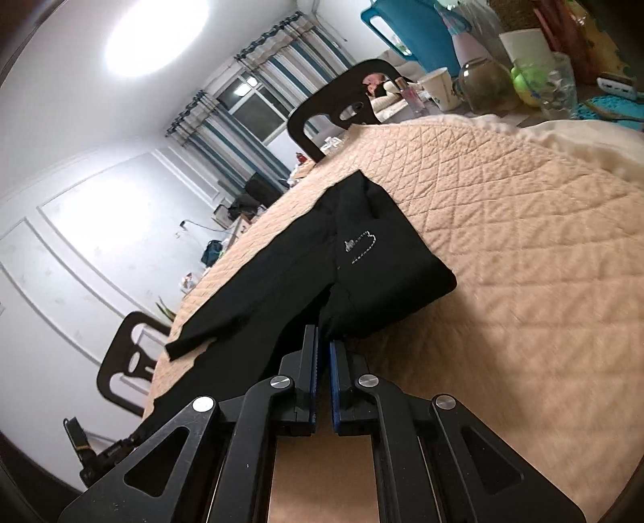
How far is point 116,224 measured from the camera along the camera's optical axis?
1.752 meters

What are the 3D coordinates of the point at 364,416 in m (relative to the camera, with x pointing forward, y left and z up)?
(0.065, -0.014, -0.045)

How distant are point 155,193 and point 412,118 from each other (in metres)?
3.117

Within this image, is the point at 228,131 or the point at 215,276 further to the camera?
the point at 228,131

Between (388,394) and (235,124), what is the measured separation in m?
4.591

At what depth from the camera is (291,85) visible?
3329 mm

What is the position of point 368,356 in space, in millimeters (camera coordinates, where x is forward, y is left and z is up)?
(180, -37, -67)

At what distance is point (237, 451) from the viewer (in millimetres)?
47

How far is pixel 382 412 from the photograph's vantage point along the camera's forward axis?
0.062m

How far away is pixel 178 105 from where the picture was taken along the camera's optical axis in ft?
9.863

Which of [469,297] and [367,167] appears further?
[367,167]

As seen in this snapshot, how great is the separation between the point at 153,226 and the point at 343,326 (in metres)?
2.813

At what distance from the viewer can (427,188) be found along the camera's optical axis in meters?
0.257

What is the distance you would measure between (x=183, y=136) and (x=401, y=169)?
467.6cm

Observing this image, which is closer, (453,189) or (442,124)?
(453,189)

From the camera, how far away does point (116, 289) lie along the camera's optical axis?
4.814ft

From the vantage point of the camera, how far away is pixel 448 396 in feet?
0.215
